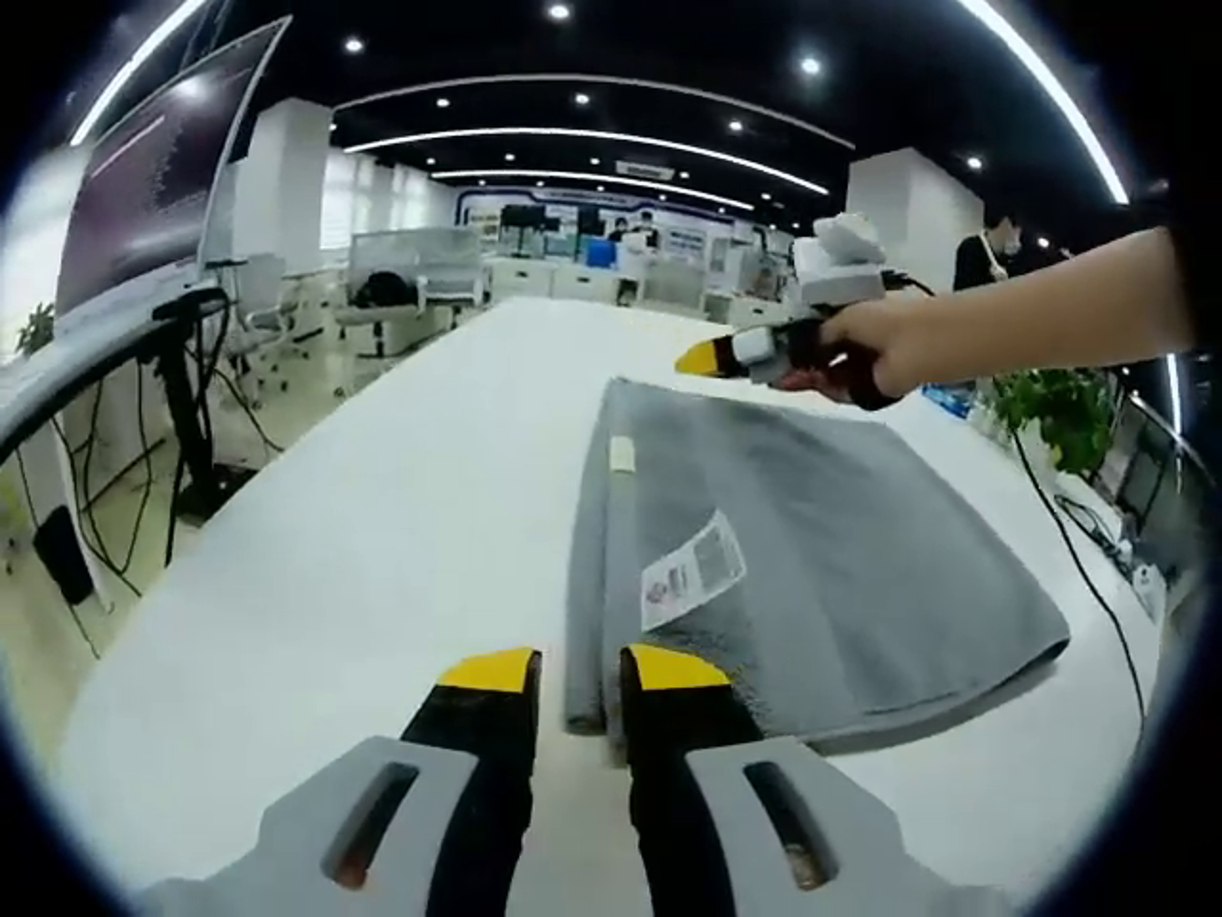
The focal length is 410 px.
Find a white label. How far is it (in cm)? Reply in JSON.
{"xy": [697, 572], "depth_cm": 14.1}
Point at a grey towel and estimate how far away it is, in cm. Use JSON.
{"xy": [881, 610], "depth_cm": 15.7}
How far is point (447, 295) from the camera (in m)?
2.390
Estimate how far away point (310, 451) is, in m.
0.222
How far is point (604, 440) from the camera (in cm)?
28.8
